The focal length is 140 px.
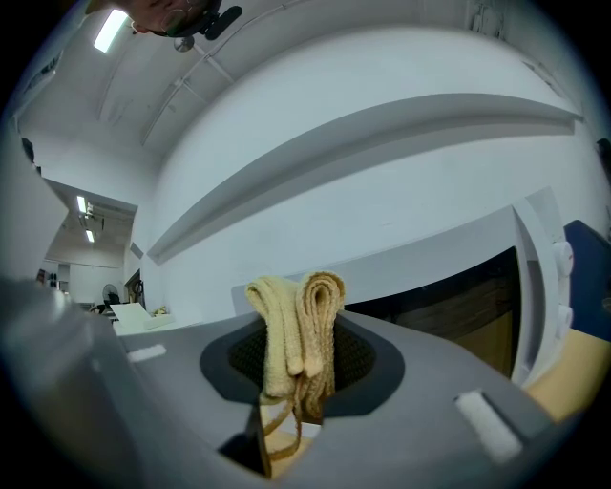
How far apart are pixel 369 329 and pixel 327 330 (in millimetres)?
25

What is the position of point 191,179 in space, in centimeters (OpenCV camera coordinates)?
(-78.0, -41.7, 78.9)

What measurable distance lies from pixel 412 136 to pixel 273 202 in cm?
72.8

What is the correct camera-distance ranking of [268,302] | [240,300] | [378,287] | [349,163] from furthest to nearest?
[349,163] → [240,300] → [378,287] → [268,302]

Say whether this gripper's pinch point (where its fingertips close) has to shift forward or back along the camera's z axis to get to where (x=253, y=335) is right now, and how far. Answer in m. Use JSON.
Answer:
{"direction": "back", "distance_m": 0.035}

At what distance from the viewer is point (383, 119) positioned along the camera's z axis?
448 millimetres

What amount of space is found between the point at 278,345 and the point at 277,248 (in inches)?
23.25

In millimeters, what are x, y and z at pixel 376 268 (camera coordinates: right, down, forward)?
(57, 23, 108)

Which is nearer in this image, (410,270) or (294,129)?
(410,270)

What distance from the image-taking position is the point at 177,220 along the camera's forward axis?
0.816m

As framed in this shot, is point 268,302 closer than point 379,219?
Yes

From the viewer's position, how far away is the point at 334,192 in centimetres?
58.0

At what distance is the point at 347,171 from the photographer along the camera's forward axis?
568 mm

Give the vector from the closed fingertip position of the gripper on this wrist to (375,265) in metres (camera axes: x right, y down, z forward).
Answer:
(0.063, -0.032, 0.002)

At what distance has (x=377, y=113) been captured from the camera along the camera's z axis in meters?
0.417

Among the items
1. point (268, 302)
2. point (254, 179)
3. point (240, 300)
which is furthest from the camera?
point (254, 179)

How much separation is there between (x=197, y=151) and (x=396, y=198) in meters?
1.302

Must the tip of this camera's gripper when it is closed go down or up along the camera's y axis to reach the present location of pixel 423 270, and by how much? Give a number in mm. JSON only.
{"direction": "up", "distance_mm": 29}

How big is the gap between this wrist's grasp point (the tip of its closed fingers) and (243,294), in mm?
85

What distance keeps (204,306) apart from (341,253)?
0.970m

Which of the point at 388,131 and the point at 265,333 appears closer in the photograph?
the point at 265,333

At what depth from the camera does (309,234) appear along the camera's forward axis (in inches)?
23.49

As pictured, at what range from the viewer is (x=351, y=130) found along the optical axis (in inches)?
19.63

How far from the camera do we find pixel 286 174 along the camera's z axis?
683 millimetres

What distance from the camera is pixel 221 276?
78.3 cm

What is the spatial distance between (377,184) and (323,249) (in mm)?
337

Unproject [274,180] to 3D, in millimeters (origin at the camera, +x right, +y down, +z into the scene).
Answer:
(-162, -306, 707)
